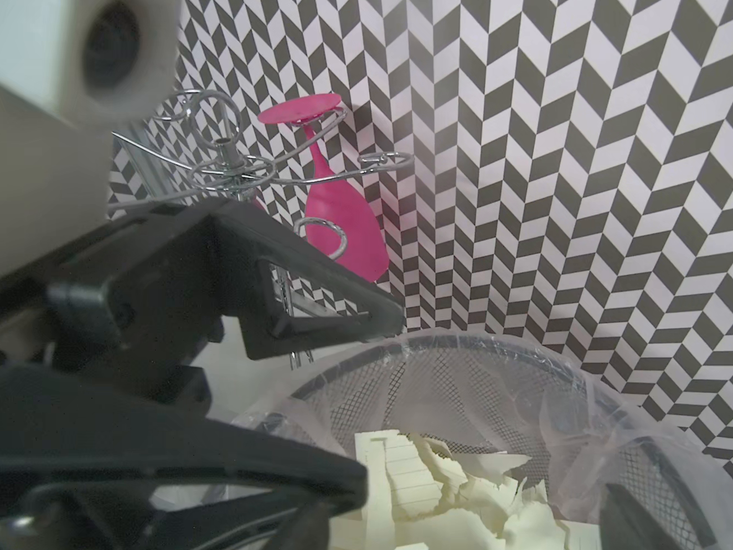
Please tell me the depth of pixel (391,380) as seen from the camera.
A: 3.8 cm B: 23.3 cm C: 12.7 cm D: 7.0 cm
B
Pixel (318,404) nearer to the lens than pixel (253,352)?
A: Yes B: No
B
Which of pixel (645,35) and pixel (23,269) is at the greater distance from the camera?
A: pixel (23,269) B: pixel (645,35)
B
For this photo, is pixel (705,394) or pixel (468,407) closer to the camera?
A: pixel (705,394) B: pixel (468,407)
B
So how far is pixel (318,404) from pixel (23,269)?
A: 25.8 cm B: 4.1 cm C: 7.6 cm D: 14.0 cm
D
